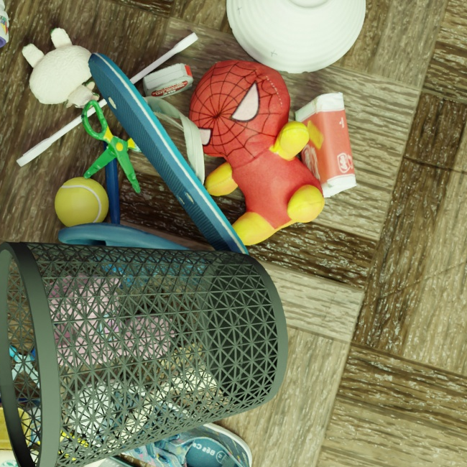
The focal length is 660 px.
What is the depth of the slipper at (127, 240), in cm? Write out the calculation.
Edges: (58, 232), (188, 249)
Physical size across the line of sight ≈ 15.2 cm
Size in the image = sqrt((188 - 58)^2 + (249 - 232)^2) = 131 px
Distance from the camera = focal length * physical size / size in the image = 660 * 15.2 / 131 = 76.6 cm
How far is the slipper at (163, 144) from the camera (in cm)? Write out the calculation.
Edges: (93, 53), (230, 251)
Physical size across the line of sight ≈ 26.9 cm
Size in the image = sqrt((230 - 93)^2 + (251 - 53)^2) = 241 px
Distance from the camera = focal length * physical size / size in the image = 660 * 26.9 / 241 = 73.7 cm
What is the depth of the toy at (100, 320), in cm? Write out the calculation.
Edges: (53, 330), (174, 330)
Physical size across the line of sight ≈ 14.3 cm
Size in the image = 174 - 53 = 121 px
Distance from the camera = focal length * physical size / size in the image = 660 * 14.3 / 121 = 78.0 cm
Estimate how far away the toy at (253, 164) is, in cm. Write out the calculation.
Edges: (251, 61), (251, 245)
Physical size across the line of sight ≈ 21.9 cm
Size in the image = 245 - 61 = 184 px
Distance from the camera = focal length * physical size / size in the image = 660 * 21.9 / 184 = 78.6 cm
